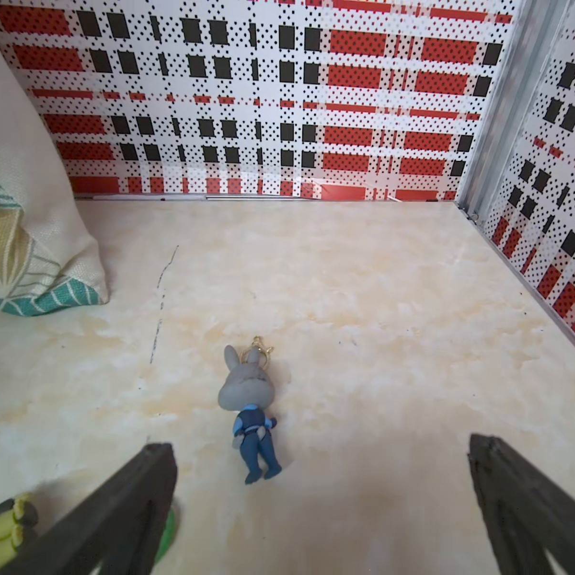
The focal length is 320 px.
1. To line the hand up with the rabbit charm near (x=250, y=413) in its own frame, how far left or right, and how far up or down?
Move 4.3cm to the left and 6.4cm down.
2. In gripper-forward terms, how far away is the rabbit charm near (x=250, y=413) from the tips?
7.7cm more.
